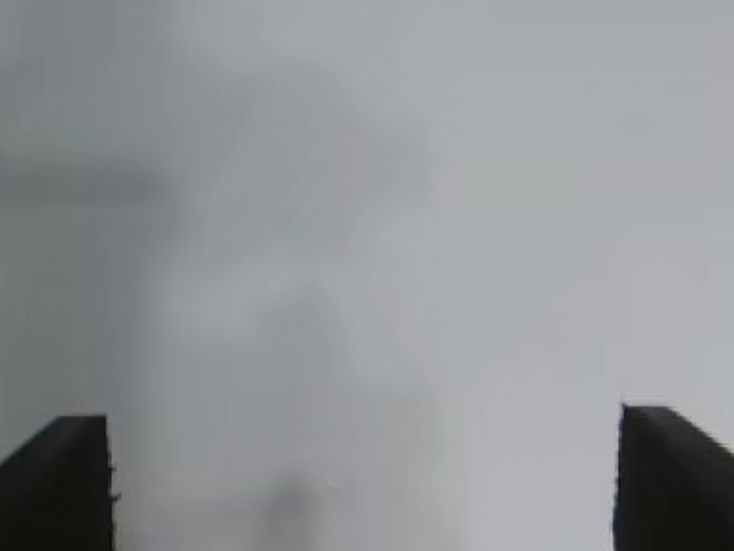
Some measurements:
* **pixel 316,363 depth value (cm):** 29.4
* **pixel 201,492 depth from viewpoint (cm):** 28.4
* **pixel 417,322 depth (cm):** 29.8
